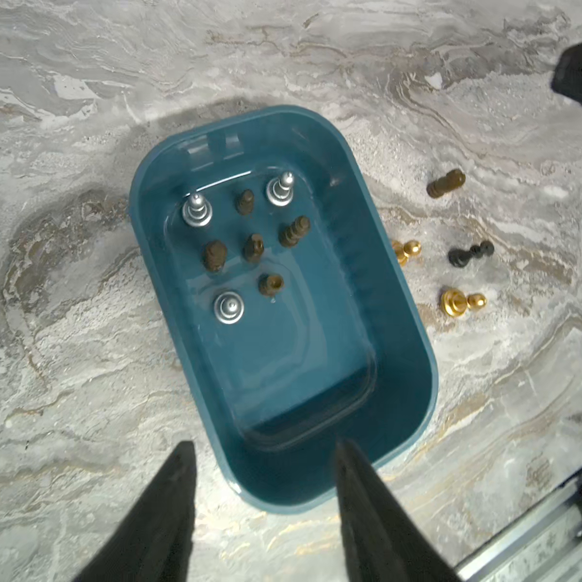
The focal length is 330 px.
The gap from the gripper tips to the silver pawn at (x=280, y=190) is around 216 millimeters.
